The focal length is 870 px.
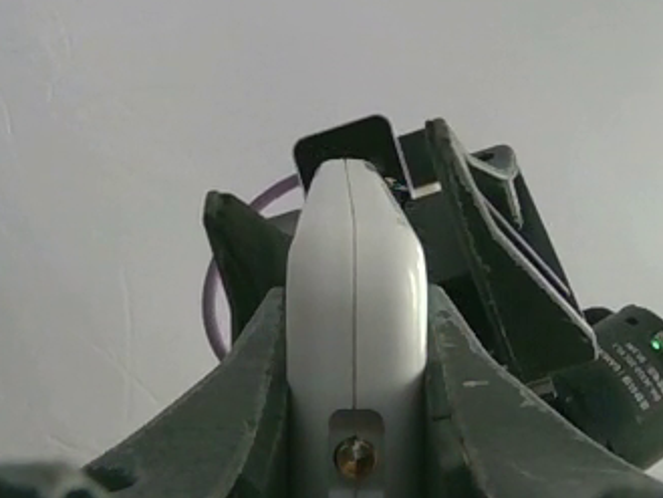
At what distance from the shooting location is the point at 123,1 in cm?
83.5

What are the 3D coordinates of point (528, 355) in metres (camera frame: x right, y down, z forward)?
(0.051, 0.027, 0.223)

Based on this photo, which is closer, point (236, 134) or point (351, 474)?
point (351, 474)

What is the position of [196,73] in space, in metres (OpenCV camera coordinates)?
(-0.130, -0.170, 0.841)

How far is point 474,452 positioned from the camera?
0.268 ft

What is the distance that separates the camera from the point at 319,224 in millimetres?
107

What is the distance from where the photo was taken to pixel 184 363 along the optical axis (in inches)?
32.30

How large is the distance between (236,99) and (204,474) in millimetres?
789

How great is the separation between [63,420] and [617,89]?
64.0 cm

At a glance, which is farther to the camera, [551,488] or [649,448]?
[649,448]

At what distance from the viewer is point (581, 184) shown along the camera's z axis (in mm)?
891

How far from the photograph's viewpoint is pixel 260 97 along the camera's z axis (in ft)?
2.784

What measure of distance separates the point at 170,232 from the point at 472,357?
0.736 metres

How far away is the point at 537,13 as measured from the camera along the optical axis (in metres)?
0.898

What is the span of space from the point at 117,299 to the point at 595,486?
0.775 metres

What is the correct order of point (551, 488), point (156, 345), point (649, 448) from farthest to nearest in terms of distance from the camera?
point (156, 345) > point (649, 448) > point (551, 488)

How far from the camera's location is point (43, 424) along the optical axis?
0.795 metres

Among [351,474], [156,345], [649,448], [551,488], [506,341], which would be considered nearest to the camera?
[551,488]

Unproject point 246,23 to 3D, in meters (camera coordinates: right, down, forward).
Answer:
(-0.083, -0.223, 0.852)

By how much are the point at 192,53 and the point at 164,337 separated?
27.3cm

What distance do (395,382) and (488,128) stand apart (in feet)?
2.649

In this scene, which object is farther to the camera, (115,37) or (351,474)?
(115,37)

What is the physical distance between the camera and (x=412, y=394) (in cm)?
10.1
